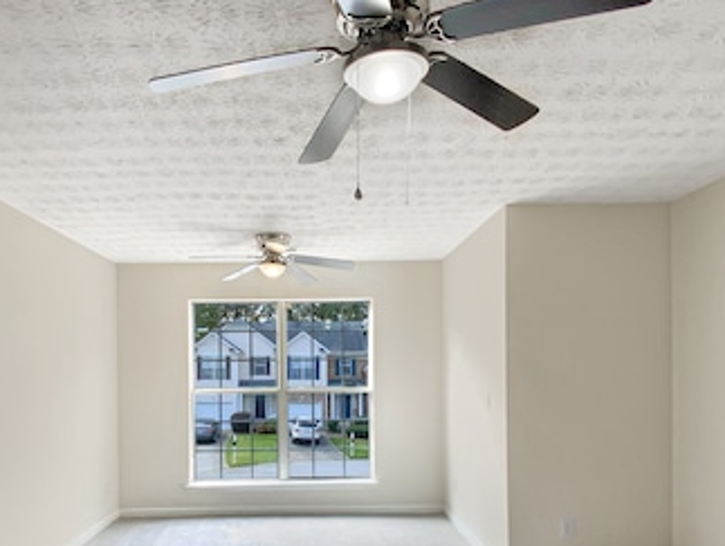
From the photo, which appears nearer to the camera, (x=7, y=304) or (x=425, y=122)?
(x=425, y=122)

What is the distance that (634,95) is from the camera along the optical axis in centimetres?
262

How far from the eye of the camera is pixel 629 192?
397cm

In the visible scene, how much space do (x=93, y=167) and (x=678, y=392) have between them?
368cm

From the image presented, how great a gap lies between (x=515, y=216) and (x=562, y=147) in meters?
1.05

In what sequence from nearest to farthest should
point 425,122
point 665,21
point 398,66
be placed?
point 398,66 → point 665,21 → point 425,122

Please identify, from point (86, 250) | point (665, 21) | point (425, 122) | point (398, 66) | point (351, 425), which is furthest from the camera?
point (351, 425)

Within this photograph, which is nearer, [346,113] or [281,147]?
[346,113]

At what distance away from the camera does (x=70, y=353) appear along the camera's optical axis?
4607 mm

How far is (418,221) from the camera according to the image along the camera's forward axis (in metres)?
4.56

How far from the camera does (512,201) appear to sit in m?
4.09

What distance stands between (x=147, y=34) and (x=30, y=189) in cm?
196

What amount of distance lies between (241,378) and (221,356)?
0.99 ft

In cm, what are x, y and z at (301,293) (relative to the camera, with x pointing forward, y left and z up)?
(608, 61, -23)

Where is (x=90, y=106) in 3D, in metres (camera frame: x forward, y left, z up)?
(2.47, 1.07, 0.63)

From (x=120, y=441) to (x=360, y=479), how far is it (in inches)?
92.1

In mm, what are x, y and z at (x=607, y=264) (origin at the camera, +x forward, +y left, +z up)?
(4172, -1543, 21)

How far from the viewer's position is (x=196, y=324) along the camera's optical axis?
239 inches

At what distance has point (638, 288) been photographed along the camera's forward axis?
13.7 ft

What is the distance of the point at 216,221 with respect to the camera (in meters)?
4.29

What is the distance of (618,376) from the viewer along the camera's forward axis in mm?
4052

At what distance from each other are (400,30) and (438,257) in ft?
14.2

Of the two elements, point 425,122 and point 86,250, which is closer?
point 425,122
